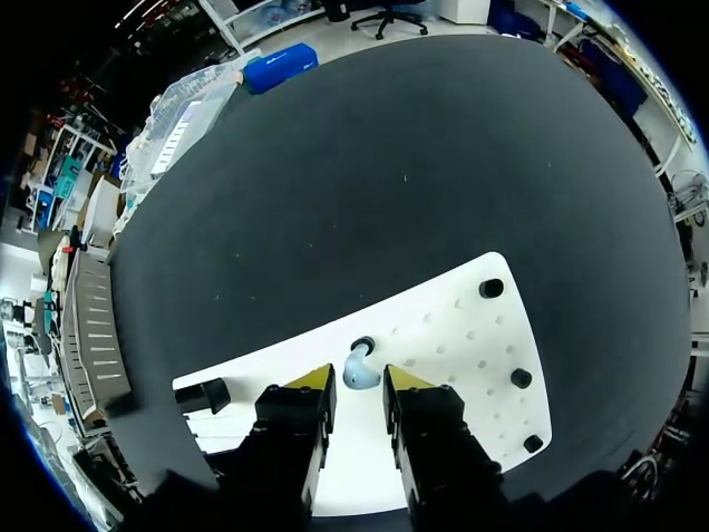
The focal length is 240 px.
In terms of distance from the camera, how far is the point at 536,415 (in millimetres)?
98

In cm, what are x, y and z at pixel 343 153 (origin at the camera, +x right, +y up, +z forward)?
(-0.9, 8.7, 16.7)

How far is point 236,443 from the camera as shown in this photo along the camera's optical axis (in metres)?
0.135

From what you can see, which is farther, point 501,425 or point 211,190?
point 211,190

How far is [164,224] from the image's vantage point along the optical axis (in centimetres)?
20.5

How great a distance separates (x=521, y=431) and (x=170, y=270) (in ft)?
1.098

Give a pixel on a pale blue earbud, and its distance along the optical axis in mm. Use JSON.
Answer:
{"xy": [356, 366], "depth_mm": 99}

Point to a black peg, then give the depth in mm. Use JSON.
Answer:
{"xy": [365, 345], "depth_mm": 121}

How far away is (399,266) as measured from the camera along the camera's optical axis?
0.144 metres

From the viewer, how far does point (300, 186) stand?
169 mm

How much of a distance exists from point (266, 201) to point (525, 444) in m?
0.268

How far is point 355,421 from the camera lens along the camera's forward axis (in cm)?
12.4

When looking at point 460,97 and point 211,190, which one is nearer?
point 460,97

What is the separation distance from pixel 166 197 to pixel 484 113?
353 millimetres

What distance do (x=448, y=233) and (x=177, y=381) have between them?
0.265 metres

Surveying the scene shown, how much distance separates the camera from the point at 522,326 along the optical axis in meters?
0.113

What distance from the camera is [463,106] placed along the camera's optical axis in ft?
0.511

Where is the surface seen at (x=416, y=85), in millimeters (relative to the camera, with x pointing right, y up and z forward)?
(57, 173, 169)

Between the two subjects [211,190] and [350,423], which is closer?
[350,423]
